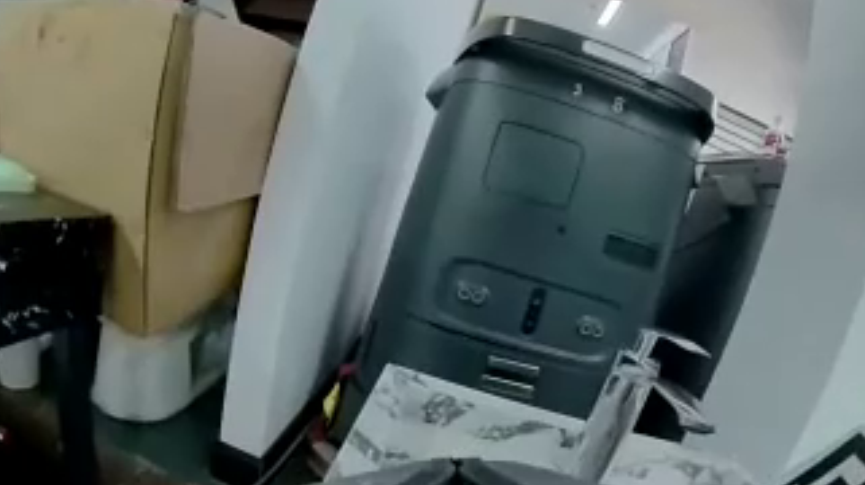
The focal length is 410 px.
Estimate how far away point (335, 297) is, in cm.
94.7
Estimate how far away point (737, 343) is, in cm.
61.6
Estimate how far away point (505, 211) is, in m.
0.70
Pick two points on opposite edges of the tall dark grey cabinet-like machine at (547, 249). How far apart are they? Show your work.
Physical span ≈ 50.1 cm
Edges: (405, 212), (661, 280)
Apparent span = √((661 − 405)² + (280 − 212)²) = 265 px
